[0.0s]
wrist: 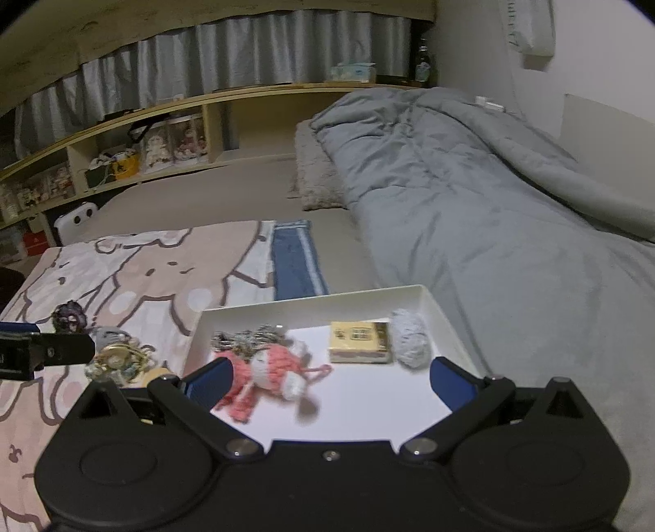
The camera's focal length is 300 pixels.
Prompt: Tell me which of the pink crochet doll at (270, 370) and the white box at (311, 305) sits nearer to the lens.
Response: The pink crochet doll

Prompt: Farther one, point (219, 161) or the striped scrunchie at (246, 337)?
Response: Point (219, 161)

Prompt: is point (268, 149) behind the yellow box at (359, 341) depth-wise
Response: Yes

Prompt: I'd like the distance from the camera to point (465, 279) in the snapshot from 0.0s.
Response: 0.362 m

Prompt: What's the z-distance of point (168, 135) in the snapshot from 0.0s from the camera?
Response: 1.058 m

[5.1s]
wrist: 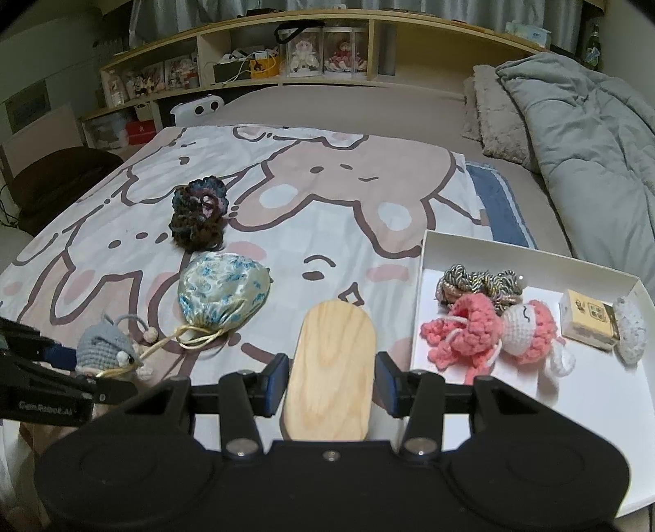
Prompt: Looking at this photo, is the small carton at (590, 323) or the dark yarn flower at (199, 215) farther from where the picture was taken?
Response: The dark yarn flower

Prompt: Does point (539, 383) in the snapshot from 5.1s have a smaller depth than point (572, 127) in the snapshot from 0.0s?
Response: Yes

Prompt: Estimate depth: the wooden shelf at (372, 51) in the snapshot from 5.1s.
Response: 0.823 m

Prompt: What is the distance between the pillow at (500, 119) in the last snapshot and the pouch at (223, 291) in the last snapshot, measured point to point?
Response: 0.740 m

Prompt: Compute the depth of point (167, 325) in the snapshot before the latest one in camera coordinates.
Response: 0.428 m

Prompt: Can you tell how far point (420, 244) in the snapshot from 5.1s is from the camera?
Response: 0.349 m

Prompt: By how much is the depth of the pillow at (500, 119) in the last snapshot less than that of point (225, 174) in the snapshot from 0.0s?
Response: 0.425 m

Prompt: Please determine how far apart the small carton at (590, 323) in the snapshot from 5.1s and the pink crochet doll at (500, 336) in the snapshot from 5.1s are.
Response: 0.126 m

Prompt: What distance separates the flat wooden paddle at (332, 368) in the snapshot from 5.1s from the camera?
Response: 0.133 m

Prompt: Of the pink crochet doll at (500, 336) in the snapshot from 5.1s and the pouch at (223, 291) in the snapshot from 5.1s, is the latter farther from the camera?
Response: Yes

